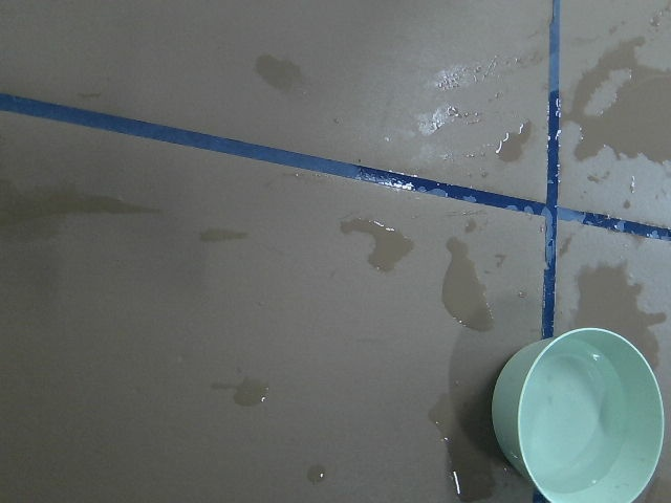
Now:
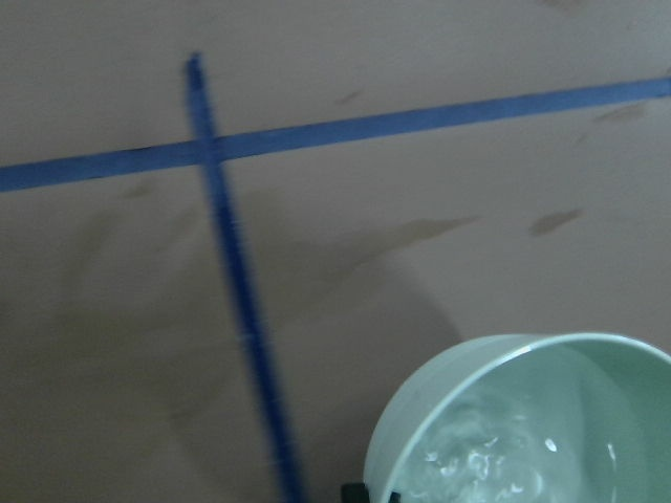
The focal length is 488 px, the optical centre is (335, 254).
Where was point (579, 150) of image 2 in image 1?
[262, 191]
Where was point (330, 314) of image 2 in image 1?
out of view
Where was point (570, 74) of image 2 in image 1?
[273, 137]
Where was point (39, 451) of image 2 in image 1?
out of view
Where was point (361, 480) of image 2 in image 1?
out of view
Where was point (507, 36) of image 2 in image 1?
[230, 94]
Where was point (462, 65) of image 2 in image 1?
[186, 101]
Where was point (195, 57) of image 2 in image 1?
out of view
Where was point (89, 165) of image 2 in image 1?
out of view
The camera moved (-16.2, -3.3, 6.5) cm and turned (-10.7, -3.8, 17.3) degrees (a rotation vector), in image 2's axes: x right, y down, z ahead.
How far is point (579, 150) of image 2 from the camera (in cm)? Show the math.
Match in image 1: (262, 191)
Lens distortion: small
Without the rotation = (262, 191) rotated by (10.7, 3.8, -17.3) degrees = (262, 118)
Shift in x = 262 - 579 = -317 px
Pixels from centre = 262 - 335 = -73 px
Depth = (focal length * move right - pixels from centre * move ahead) / shift = (488 * (-16.2) - (-73) * 6.5) / (-317) = (-7905.6 - (-474.5)) / (-317) = -7431.1 / (-317) = 23.4 cm
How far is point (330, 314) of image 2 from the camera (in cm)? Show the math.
Match in image 1: out of view, so can't triangulate
Depth by eye: about 20.9 cm
